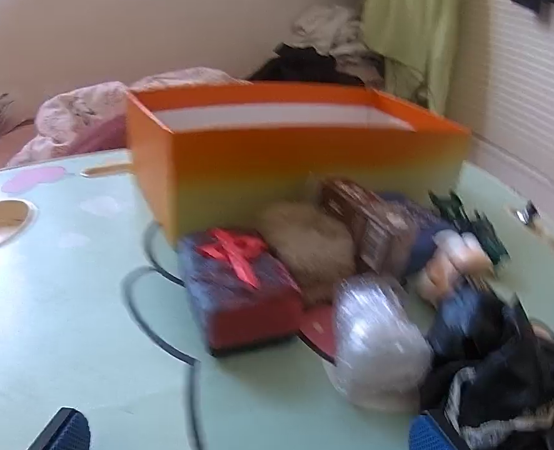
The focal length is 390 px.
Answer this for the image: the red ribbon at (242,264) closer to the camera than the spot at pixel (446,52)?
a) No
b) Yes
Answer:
b
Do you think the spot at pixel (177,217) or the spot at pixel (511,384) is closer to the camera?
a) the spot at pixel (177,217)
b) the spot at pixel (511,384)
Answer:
b
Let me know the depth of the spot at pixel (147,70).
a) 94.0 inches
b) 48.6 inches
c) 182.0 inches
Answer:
b
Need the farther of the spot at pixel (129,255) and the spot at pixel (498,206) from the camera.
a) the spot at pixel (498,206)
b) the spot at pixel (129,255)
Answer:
a
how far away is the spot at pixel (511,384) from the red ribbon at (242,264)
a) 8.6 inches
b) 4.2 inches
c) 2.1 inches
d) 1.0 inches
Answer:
b
